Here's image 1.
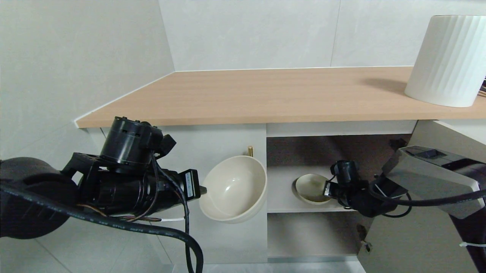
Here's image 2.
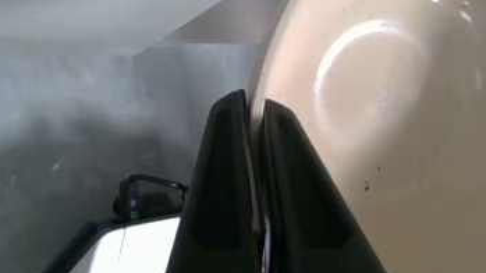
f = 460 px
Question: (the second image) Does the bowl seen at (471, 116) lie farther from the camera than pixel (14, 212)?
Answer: no

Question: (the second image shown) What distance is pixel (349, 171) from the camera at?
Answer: 7.3 inches

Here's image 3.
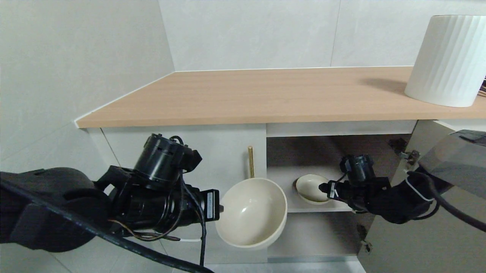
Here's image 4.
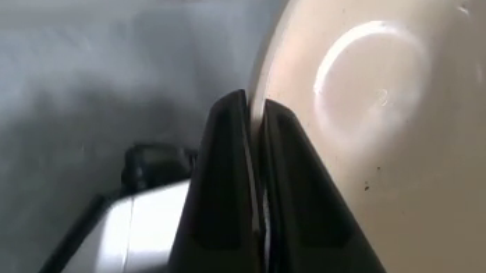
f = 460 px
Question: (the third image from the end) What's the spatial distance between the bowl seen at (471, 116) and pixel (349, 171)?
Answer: 2.2 inches

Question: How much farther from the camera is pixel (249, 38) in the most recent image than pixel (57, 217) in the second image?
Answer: 5.0 inches

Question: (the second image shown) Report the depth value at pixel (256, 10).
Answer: 30.0 inches

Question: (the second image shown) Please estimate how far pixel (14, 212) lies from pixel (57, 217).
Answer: 2.6 inches

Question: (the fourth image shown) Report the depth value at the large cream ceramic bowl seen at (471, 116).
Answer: 7.4 inches

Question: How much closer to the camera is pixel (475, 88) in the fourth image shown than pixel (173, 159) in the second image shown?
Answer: 24.7 inches

